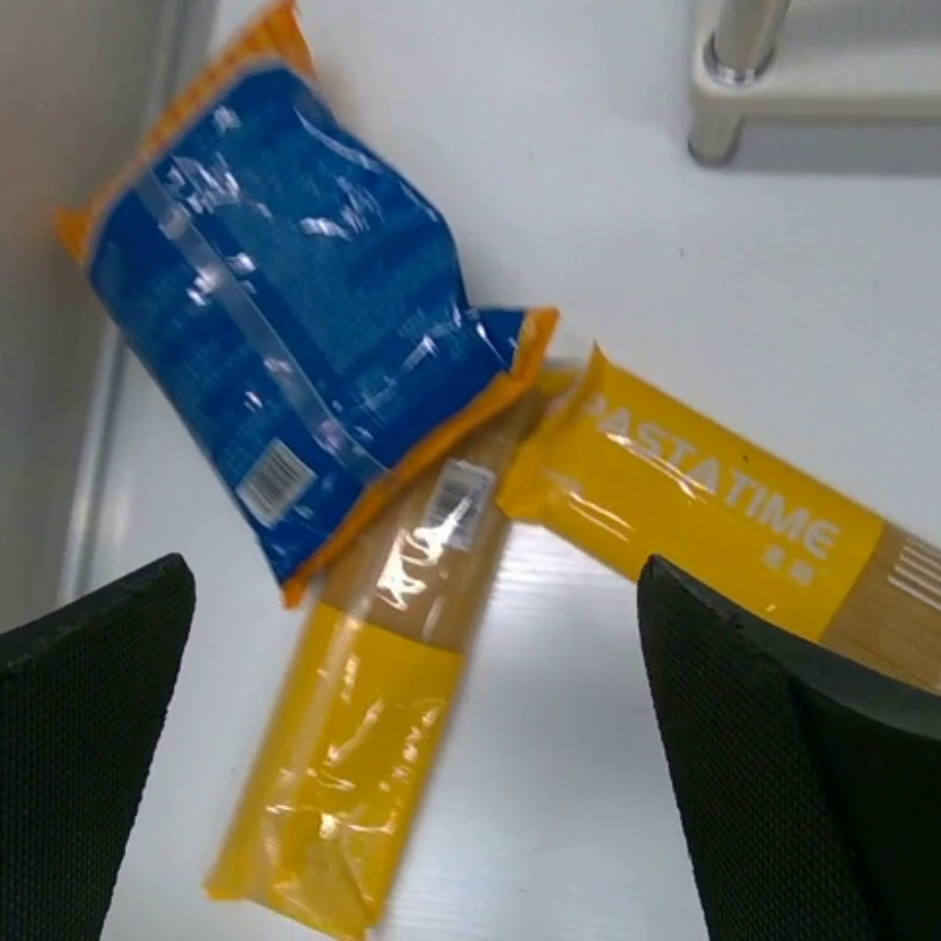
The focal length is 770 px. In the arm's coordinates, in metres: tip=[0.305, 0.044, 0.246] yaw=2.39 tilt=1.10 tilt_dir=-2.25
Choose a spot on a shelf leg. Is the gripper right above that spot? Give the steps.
Shelf leg: pixel (736, 49)
Spot straight below the gripper: (501, 610)
Error right in the picture ≈ 0.107 m
Error up in the picture ≈ 0.223 m
Picture right, in the arm's axes = (cos(yaw), sin(yaw)) = (cos(2.39), sin(2.39)) = (-0.731, 0.683)
Picture up, in the arm's axes = (-sin(yaw), cos(yaw)) = (-0.683, -0.731)
Move = error right · picture right + error up · picture up = 0.107 · (-0.731, 0.683) + 0.223 · (-0.683, -0.731) = (-0.231, -0.090) m
Goal = tip + move = (0.305, 0.044) + (-0.231, -0.090) = (0.074, -0.046) m
Length of the move = √((-0.231)² + (-0.090)²) = 0.248 m
Lined up (within 0.02 m)? 0.248 ≥ 0.02, so no
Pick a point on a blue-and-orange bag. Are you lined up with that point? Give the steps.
Blue-and-orange bag: pixel (297, 324)
Spot straight below the gripper: (501, 610)
Error right in the picture ≈ -0.083 m
Error up in the picture ≈ 0.121 m
Picture right, in the arm's axes = (cos(yaw), sin(yaw)) = (cos(2.39), sin(2.39)) = (-0.731, 0.683)
Picture up, in the arm's axes = (-sin(yaw), cos(yaw)) = (-0.683, -0.731)
Move = error right · picture right + error up · picture up = -0.083 · (-0.731, 0.683) + 0.121 · (-0.683, -0.731) = (-0.022, -0.145) m
Goal = tip + move = (0.305, 0.044) + (-0.022, -0.145) = (0.283, -0.101) m
Length of the move = √((-0.022)² + (-0.145)²) = 0.147 m
Lined up (within 0.02 m)? 0.147 ≥ 0.02, so no
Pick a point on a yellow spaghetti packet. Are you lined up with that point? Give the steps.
Yellow spaghetti packet: pixel (373, 745)
Spot straight below the gripper: (501, 610)
Error right in the picture ≈ -0.057 m
Error up in the picture ≈ -0.061 m
Picture right, in the arm's axes = (cos(yaw), sin(yaw)) = (cos(2.39), sin(2.39)) = (-0.731, 0.683)
Picture up, in the arm's axes = (-sin(yaw), cos(yaw)) = (-0.683, -0.731)
Move = error right · picture right + error up · picture up = -0.057 · (-0.731, 0.683) + (-0.061) · (-0.683, -0.731) = (0.083, 0.006) m
Goal = tip + move = (0.305, 0.044) + (0.083, 0.006) = (0.388, 0.050) m
Length of the move = √(0.083² + 0.006²) = 0.083 m
Lined up (within 0.02 m)? 0.083 ≥ 0.02, so no
